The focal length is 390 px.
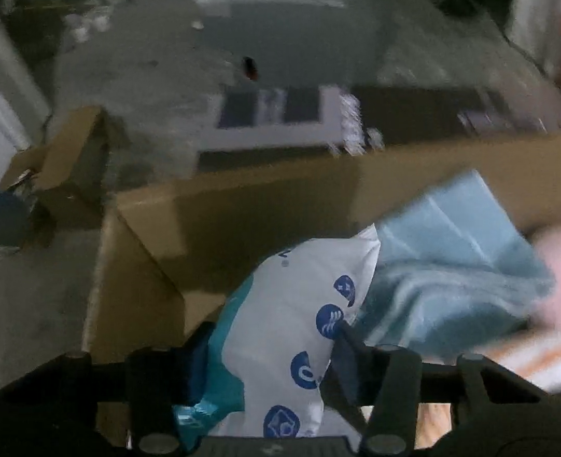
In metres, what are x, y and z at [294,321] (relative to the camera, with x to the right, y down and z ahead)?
(0.005, 0.030, 0.123)

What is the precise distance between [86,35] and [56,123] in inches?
28.21

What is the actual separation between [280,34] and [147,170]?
1.738ft

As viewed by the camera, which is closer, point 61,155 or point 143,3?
point 61,155

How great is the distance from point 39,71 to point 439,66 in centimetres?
176.5

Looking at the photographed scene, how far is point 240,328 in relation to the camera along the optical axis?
0.12 m

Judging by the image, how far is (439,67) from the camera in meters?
1.15

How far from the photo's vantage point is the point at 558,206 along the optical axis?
24.2 cm

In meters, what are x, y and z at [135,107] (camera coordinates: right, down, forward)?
(-0.491, -0.415, 1.209)

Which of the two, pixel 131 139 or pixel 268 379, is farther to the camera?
pixel 131 139

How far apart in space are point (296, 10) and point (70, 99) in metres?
1.07

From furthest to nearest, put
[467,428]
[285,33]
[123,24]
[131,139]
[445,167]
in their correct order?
[123,24]
[131,139]
[285,33]
[445,167]
[467,428]

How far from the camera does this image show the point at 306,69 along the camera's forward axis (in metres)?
0.81

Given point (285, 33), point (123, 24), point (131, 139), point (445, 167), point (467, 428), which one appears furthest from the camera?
point (123, 24)

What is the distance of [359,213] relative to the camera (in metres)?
0.23

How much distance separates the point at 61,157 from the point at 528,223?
3.185 ft

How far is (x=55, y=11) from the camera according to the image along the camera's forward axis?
1.67 metres

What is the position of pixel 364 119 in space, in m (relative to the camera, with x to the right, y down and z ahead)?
(0.107, -0.138, 0.469)

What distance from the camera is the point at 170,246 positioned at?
23.0 centimetres

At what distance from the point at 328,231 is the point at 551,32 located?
1.28 m

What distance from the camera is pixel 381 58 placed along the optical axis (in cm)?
118.3

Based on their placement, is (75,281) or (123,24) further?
(123,24)

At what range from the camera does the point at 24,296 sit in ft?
2.64
